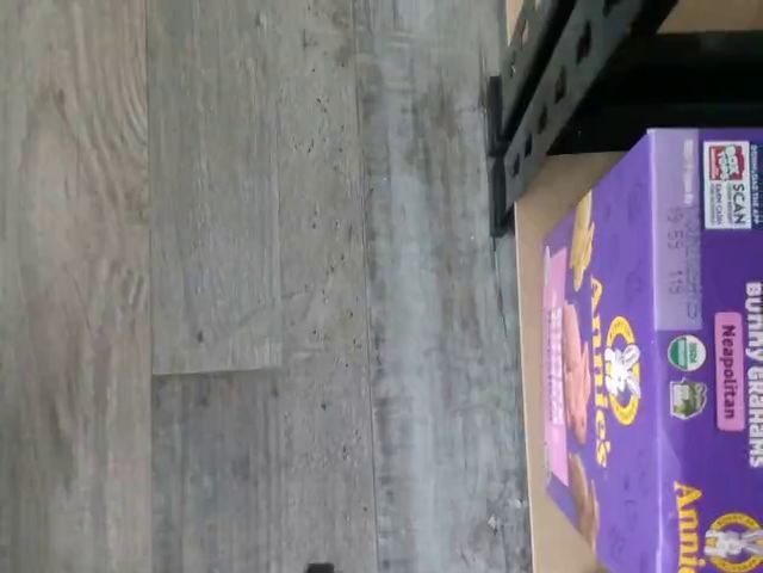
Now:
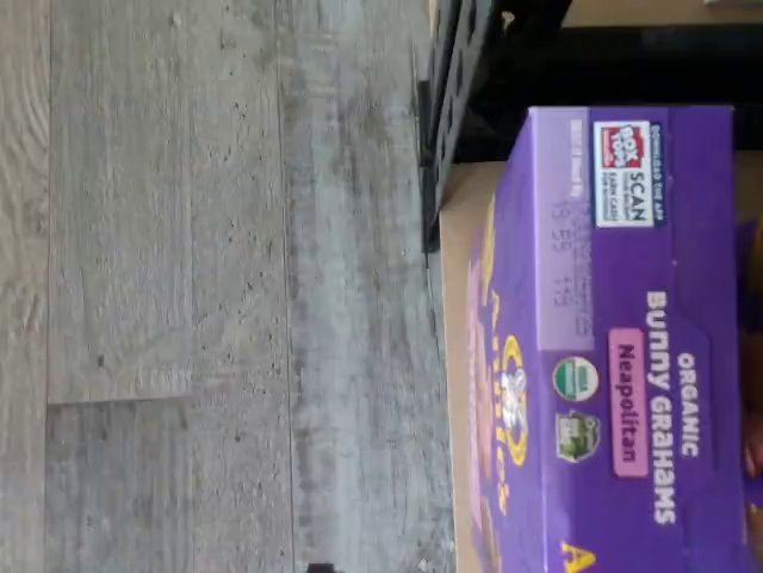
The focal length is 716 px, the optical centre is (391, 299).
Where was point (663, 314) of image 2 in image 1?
[758, 300]
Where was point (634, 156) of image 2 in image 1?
[736, 171]
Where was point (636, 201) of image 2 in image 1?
[737, 207]
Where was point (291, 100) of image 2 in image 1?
[369, 95]
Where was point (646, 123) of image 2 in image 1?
[747, 143]
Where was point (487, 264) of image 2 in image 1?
[580, 253]
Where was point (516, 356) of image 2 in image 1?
[627, 334]
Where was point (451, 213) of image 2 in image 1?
[525, 203]
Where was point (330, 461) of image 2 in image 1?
[407, 427]
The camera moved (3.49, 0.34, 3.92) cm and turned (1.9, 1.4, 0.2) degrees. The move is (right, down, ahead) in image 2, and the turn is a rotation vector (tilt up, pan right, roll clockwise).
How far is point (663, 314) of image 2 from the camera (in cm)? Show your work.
Same point in image 1: (758, 300)
Lens distortion: small
With the camera's turn undone = (758, 300) rotated by (-1.9, -1.4, -0.2) degrees = (736, 322)
Disparity in x = 736 - 663 = 73 px
Pixels from centre = 736 - 391 = 345 px
Depth = (focal length · move right - pixels from centre · move ahead) / disparity = (716 · 3.49 - 345 · 3.92) / 73 = (2498.84 - 1352.4) / 73 = 1146.44 / 73 = 15.7 cm
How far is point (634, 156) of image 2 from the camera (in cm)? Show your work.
Same point in image 1: (736, 171)
Lens distortion: small
With the camera's turn undone = (736, 171) rotated by (-1.9, -1.4, -0.2) degrees = (713, 196)
Disparity in x = 713 - 634 = 79 px
Pixels from centre = 713 - 391 = 322 px
Depth = (focal length · move right - pixels from centre · move ahead) / disparity = (716 · 3.49 - 322 · 3.92) / 79 = (2498.84 - 1262.24) / 79 = 1236.6 / 79 = 15.7 cm
